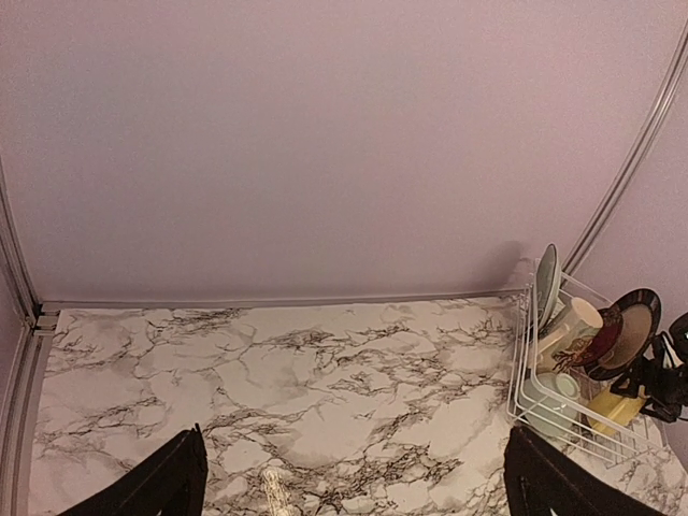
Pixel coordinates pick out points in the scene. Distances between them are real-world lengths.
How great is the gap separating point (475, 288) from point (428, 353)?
265 millimetres

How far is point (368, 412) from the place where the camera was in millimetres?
471

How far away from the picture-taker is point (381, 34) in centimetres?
38.3

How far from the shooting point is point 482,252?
2.338ft

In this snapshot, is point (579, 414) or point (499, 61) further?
point (579, 414)

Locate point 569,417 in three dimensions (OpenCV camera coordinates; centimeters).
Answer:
(34.3, 24.0, 46.5)

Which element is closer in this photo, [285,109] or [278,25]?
[278,25]

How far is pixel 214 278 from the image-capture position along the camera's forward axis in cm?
53.7

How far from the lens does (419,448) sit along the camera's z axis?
1.453 ft

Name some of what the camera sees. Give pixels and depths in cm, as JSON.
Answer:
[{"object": "red plate", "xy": [626, 327], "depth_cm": 59.0}]

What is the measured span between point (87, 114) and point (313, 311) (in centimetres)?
44.6

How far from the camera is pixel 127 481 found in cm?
6.1

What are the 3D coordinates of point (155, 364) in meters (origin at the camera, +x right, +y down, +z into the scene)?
(-0.263, 0.134, 0.427)

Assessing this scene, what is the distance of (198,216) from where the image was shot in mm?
463

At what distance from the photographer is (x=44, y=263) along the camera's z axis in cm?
40.6

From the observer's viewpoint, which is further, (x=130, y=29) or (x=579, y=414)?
(x=579, y=414)

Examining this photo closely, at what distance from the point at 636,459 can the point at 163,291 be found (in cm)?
91.8

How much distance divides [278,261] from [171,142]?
0.811 feet
